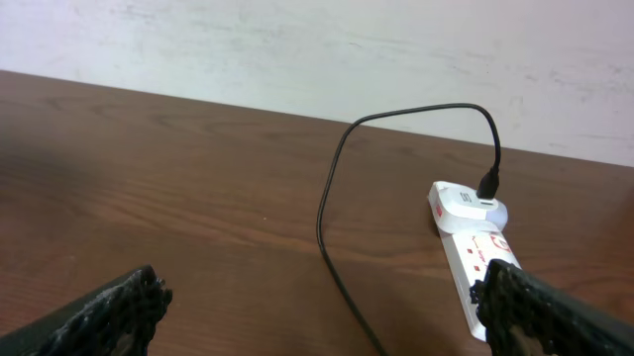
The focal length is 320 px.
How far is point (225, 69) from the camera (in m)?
0.60
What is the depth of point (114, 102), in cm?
59.7
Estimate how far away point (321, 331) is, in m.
0.26
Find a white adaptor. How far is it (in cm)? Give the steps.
Pixel: (470, 217)
Edges: (449, 264), (508, 246)
Apparent size = sqrt((508 - 449)^2 + (264 - 246)^2) = 62 px
Physical size: about 6.3 cm
Depth = focal length * physical size / apparent size = 320 * 6.3 / 62 = 32.5 cm
